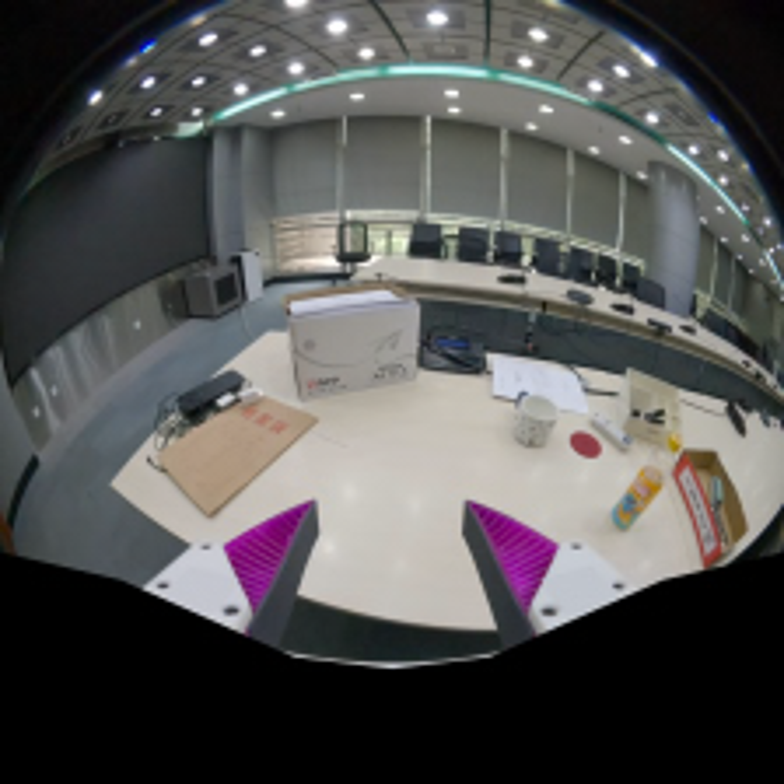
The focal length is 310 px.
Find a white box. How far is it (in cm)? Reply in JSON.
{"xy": [355, 341], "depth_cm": 72.0}
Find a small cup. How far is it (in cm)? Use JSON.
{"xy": [533, 421], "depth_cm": 59.2}
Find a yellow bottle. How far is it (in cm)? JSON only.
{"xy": [642, 495], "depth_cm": 37.1}
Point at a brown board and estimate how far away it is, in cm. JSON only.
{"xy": [236, 449], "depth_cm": 59.7}
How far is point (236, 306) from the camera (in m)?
3.797
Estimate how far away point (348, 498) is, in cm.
52.1
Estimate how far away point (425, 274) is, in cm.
206.7
